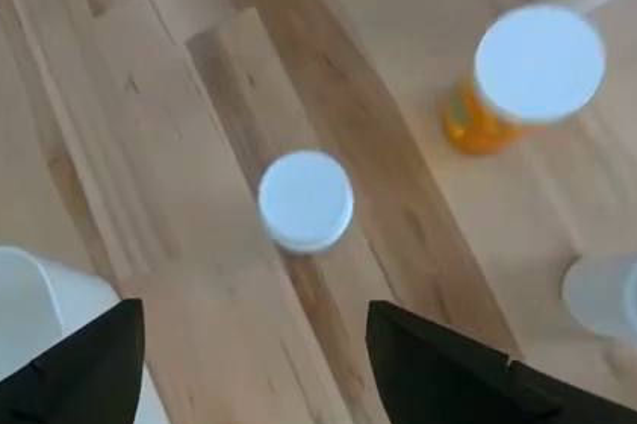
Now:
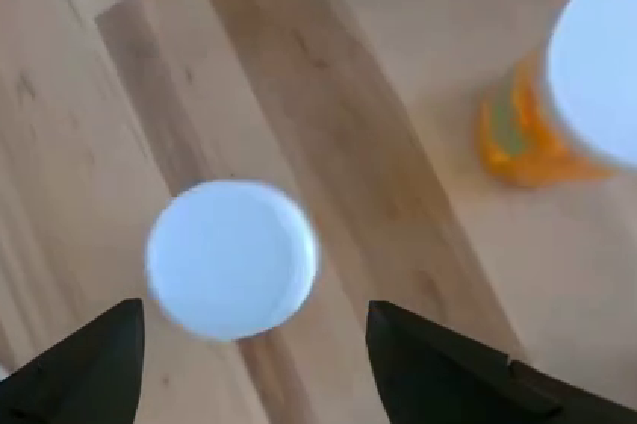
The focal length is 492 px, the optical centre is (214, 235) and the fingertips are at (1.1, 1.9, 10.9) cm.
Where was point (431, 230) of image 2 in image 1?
[415, 184]
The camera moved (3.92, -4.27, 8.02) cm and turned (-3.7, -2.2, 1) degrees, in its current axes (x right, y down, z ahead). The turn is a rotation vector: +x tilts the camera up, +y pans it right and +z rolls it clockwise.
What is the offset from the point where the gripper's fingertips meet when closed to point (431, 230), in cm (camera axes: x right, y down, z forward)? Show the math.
Match in image 1: (415, 184)
Lens distortion: small
Without the rotation = (415, 184) rotated by (3.7, 2.2, -1) degrees = (438, 147)
Shift in y = 147 − 230 = -83 px
Pixels from centre = 147 − 235 = -88 px
Depth = (focal length × move down − pixels from centre × move ahead) ÷ shift = (492 × (-4.27) − (-88) × 8.02) ÷ (-83) = (-2100.84 − (-705.76)) ÷ (-83) = -1395.08 ÷ (-83) = 16.8 cm
Right of the camera = (x − centre x) × depth ÷ focal length = (431 − 214) × 16.8 ÷ 492 = 7.4 cm
Down from the camera = (y − centre y) × depth ÷ focal length = (230 − 235) × 16.8 ÷ 492 = -0.2 cm
Offset = (right, down, depth) − fingertips = (7.4, -0.2, 16.8) − (1.1, 1.9, 10.9) = (6.3, -2.1, 5.9) cm
Would closing now pinch that exact spot? no
